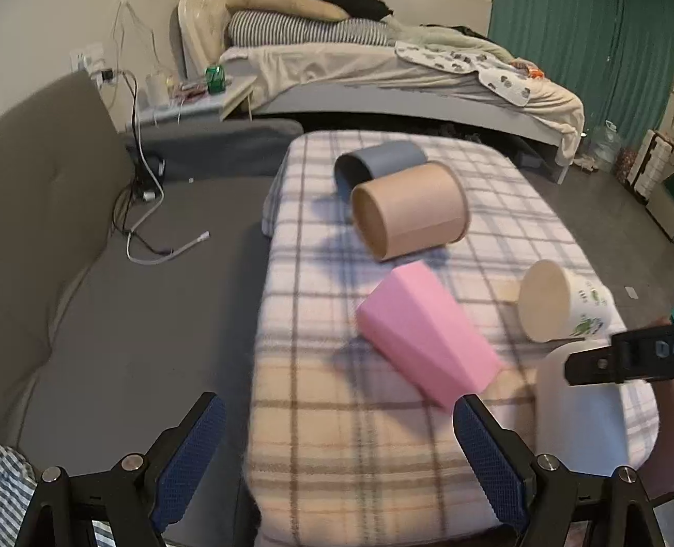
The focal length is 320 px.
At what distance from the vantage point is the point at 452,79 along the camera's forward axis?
127.0 cm

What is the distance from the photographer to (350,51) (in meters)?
1.24

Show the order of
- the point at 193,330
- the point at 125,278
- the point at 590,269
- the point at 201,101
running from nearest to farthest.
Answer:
the point at 590,269 < the point at 193,330 < the point at 125,278 < the point at 201,101

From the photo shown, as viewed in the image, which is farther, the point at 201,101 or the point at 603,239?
the point at 603,239

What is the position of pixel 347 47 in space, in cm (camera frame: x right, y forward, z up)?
(4.6, 126.8, 111.5)

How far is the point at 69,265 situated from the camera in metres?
0.53

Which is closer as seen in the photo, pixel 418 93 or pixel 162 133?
pixel 162 133

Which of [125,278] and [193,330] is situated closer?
[193,330]

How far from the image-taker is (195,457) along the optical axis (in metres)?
0.08

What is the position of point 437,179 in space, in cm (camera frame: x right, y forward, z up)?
(9.1, 27.3, 8.8)

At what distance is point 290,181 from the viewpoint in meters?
0.42

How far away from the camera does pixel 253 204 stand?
29.03 inches

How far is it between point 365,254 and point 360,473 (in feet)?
0.67

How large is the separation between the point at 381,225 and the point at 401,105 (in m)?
1.40

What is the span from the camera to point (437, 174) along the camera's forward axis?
0.28 meters

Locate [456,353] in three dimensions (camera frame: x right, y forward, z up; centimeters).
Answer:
(7.2, 17.9, -4.7)

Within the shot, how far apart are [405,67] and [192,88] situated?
0.95m

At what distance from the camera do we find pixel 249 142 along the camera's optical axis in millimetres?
781

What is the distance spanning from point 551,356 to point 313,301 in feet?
0.64

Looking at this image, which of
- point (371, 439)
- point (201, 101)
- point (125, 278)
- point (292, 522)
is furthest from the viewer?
point (201, 101)

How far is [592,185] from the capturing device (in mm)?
1738

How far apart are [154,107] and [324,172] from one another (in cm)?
99.8

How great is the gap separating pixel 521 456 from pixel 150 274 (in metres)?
0.67
